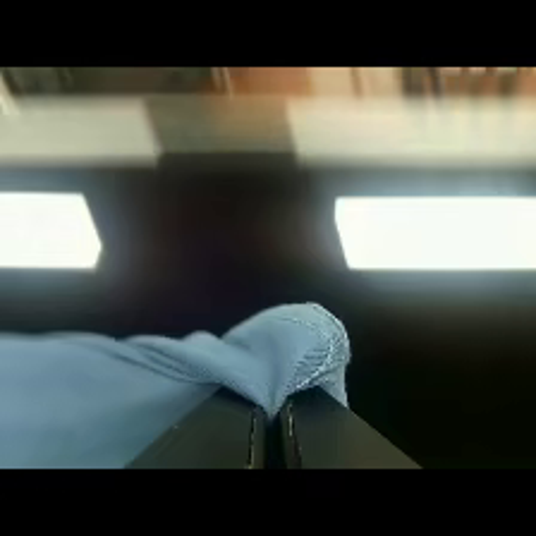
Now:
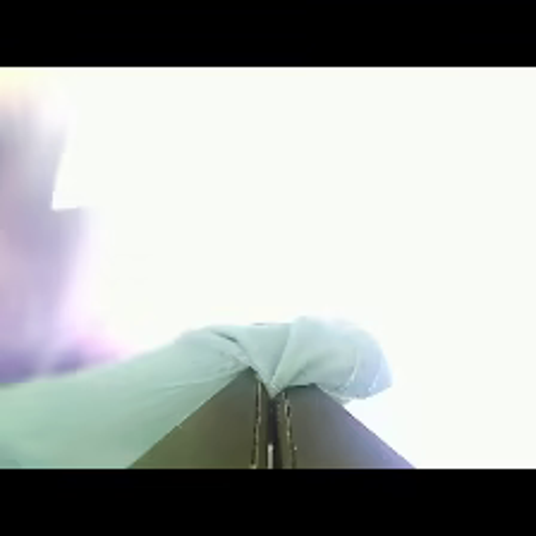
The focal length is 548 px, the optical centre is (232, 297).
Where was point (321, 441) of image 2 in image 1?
on the gripper
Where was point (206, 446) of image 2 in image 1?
on the gripper
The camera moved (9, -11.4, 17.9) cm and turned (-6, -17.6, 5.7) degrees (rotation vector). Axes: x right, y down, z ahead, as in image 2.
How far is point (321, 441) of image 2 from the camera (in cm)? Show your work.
In image 1: it moves with the camera, so can't triangulate
Depth ≈ 11.2 cm
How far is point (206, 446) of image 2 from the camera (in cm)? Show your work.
In image 1: it moves with the camera, so can't triangulate
Depth ≈ 10.7 cm
